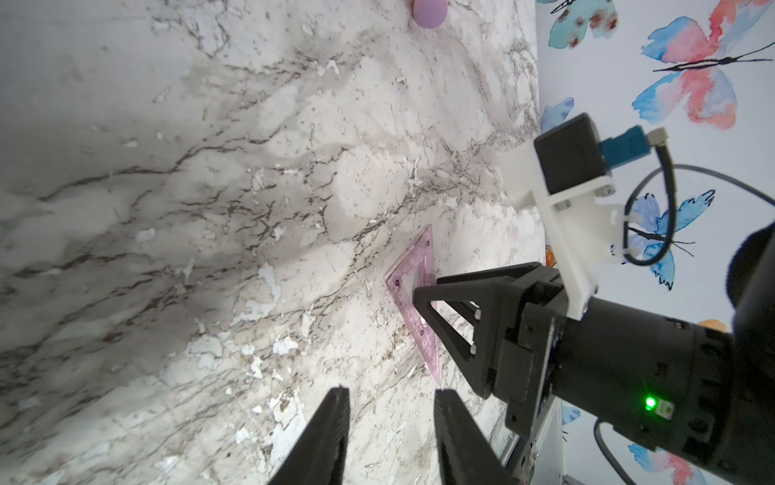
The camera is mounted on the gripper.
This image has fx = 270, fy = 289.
Prompt: What advance is still needed to bring the fingertips level with the shorter pink ruler? A rough figure will do.
Response: 13 cm

Prompt: left shift needed to align gripper with the shorter pink ruler? (yes/no)
Response: No

